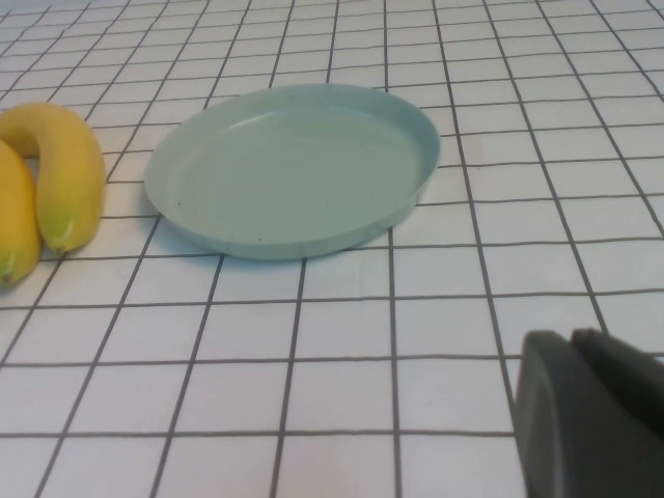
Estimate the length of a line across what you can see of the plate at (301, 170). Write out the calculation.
True size ≈ 18.4 cm
Edge pixels: (145, 186), (436, 157)
Apparent size = √((436 - 145)² + (186 - 157)²) = 292 px
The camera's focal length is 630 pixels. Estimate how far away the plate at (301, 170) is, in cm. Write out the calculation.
Distance from the camera = focal length × true size / apparent size = 630 × 18.4 / 292 = 39.7 cm
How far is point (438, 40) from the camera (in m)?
0.571
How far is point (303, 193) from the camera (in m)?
0.398
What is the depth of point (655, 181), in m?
0.385
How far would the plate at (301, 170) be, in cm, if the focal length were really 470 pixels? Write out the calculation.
Distance from the camera = focal length × true size / apparent size = 470 × 18.4 / 292 = 29.6 cm
